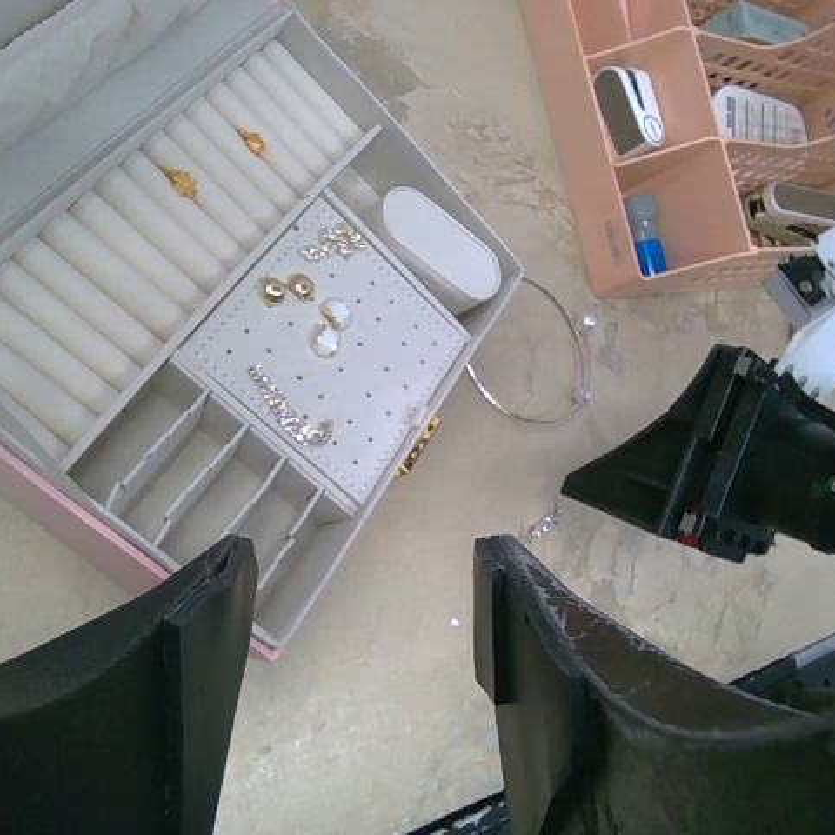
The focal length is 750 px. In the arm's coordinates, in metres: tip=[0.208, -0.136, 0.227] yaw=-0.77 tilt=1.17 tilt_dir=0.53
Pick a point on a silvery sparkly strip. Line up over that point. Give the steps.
Silvery sparkly strip: pixel (312, 434)
Going straight down, the gripper lands at: (117, 588)
Error right in the picture: about 0.052 m
Error up in the picture: about 0.060 m
Picture right, in the arm's axes = (cos(yaw), sin(yaw)) = (cos(-0.77), sin(-0.77)) = (0.718, -0.696)
Picture up, in the arm's axes = (-sin(yaw), cos(yaw)) = (0.696, 0.718)
Move = error right * picture right + error up * picture up = 0.052 * (0.718, -0.696) + 0.060 * (0.696, 0.718) = (0.079, 0.007) m
Goal = tip + move = (0.208, -0.136) + (0.079, 0.007) = (0.287, -0.129) m
Distance to move = sqrt(0.079^2 + 0.007^2) = 0.079 m
Already lined up (within 0.02 m)? 0.079 >= 0.02, so no
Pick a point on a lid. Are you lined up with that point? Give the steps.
Lid: pixel (425, 230)
Going straight down, the gripper lands at: (117, 588)
Error right in the picture: about 0.102 m
Error up in the picture: about 0.163 m
Picture right, in the arm's axes = (cos(yaw), sin(yaw)) = (cos(-0.77), sin(-0.77)) = (0.718, -0.696)
Picture up, in the arm's axes = (-sin(yaw), cos(yaw)) = (0.696, 0.718)
Move = error right * picture right + error up * picture up = 0.102 * (0.718, -0.696) + 0.163 * (0.696, 0.718) = (0.187, 0.046) m
Goal = tip + move = (0.208, -0.136) + (0.187, 0.046) = (0.395, -0.090) m
Distance to move = sqrt(0.187^2 + 0.046^2) = 0.193 m
Lined up (within 0.02 m)? 0.193 >= 0.02, so no
